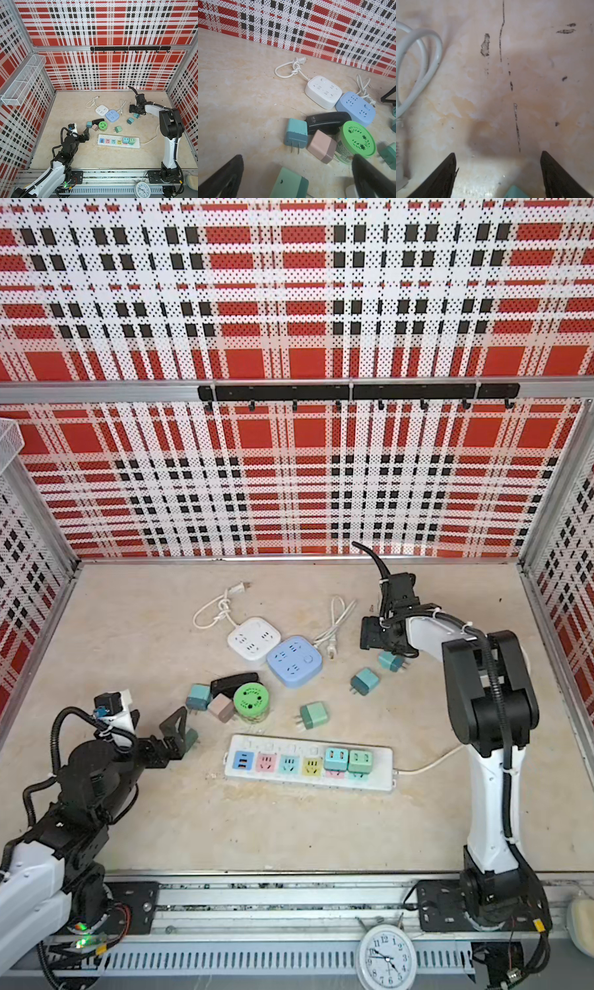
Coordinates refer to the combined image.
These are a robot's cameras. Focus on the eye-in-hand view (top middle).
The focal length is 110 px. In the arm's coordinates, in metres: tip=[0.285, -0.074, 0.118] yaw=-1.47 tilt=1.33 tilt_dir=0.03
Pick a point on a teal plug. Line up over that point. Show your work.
Teal plug: pixel (296, 132)
Going straight down, the gripper lands at: (279, 188)
Offset right in the picture: about 0.021 m
Offset up in the picture: about 0.081 m
Picture right, in the arm's axes = (cos(yaw), sin(yaw)) = (cos(-1.47), sin(-1.47)) = (0.101, -0.995)
Picture up, in the arm's axes = (-sin(yaw), cos(yaw)) = (0.995, 0.101)
Move = offset right * picture right + offset up * picture up = 0.021 * (0.101, -0.995) + 0.081 * (0.995, 0.101) = (0.083, -0.013) m
Target = tip + move = (0.285, -0.074) + (0.083, -0.013) = (0.368, -0.087) m
Length of the move = sqrt(0.083^2 + (-0.013)^2) = 0.084 m
Lined up already (within 0.02 m)? 0.084 >= 0.02, so no
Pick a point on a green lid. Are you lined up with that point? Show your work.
Green lid: pixel (357, 138)
Going straight down, the gripper lands at: (279, 188)
Offset right in the picture: about 0.137 m
Offset up in the picture: about 0.073 m
Picture right, in the arm's axes = (cos(yaw), sin(yaw)) = (cos(-1.47), sin(-1.47)) = (0.101, -0.995)
Picture up, in the arm's axes = (-sin(yaw), cos(yaw)) = (0.995, 0.101)
Move = offset right * picture right + offset up * picture up = 0.137 * (0.101, -0.995) + 0.073 * (0.995, 0.101) = (0.086, -0.129) m
Target = tip + move = (0.285, -0.074) + (0.086, -0.129) = (0.371, -0.203) m
Length of the move = sqrt(0.086^2 + (-0.129)^2) = 0.155 m
Lined up (within 0.02 m)? 0.155 >= 0.02, so no
